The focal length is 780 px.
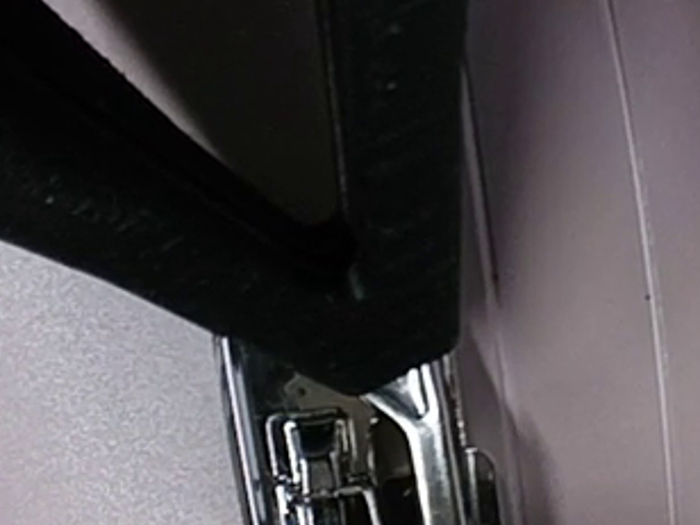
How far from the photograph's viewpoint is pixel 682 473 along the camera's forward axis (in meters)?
0.094

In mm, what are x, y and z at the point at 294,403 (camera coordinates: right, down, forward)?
(-7, 18, 98)

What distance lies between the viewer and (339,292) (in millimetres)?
79

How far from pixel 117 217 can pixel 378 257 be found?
0.027 meters

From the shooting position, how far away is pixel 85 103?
0.063 m

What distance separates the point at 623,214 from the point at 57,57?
0.227 feet

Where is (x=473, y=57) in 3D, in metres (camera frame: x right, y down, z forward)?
(0.016, -0.026, 0.097)

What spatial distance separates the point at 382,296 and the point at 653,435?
4.3cm

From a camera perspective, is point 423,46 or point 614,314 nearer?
point 423,46

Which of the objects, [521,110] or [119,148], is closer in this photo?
[119,148]

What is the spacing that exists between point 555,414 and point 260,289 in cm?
4.4

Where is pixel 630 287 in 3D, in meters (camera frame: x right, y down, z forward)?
(0.036, 0.003, 0.095)

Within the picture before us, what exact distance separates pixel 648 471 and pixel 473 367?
0.027 metres

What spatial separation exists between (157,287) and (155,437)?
0.039 meters

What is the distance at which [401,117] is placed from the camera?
0.220 ft

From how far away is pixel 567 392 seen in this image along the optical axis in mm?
96

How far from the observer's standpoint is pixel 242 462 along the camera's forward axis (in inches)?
3.91

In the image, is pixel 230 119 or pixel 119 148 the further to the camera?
pixel 230 119

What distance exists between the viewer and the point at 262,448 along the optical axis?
98mm

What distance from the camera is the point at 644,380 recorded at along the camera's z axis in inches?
3.72

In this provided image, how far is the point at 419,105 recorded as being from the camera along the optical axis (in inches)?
2.63
